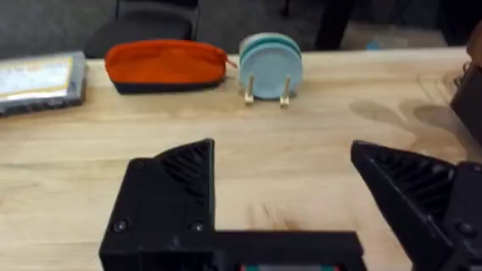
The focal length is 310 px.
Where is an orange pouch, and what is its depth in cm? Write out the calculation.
Position in the image: (155, 65)
Edges: (105, 67), (225, 64)
Span in pixels = √((225 - 105)² + (67 - 64)²) = 120 px
Physical span ≈ 23.3 cm
Distance from the camera = focal length · physical span / span in pixels = 310 · 23.3 / 120 = 60.2 cm
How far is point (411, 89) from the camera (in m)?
0.62
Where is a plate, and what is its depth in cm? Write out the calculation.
Position in the image: (271, 62)
Edges: (240, 70), (302, 70)
Span in pixels = 302 - 240 = 62 px
Physical span ≈ 11.2 cm
Distance from the camera = focal length · physical span / span in pixels = 310 · 11.2 / 62 = 56.0 cm
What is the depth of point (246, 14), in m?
2.36
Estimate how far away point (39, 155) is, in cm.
54.3
